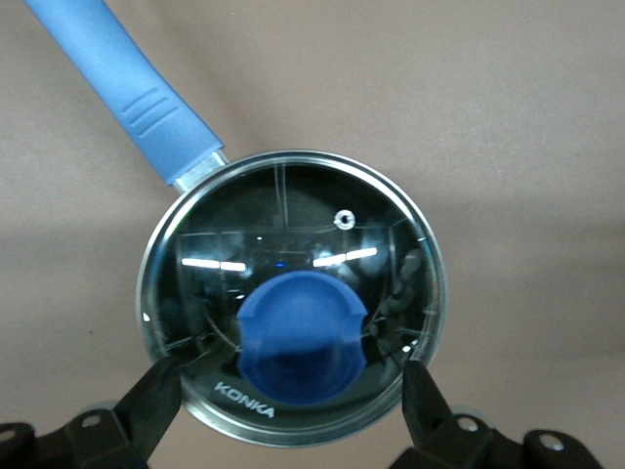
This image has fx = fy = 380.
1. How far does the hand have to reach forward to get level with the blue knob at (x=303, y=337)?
7 mm
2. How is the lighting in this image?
Dim, with bright reflections on the glass
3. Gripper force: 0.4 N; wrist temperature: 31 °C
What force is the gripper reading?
The gripper force reading is 0.4 N.
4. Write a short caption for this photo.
A lidded pan with a blue handle sits on a plain surface near a robot gripper.
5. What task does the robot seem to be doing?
Reaching for a pan lid
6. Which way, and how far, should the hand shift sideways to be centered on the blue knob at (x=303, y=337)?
Right by 5 mm
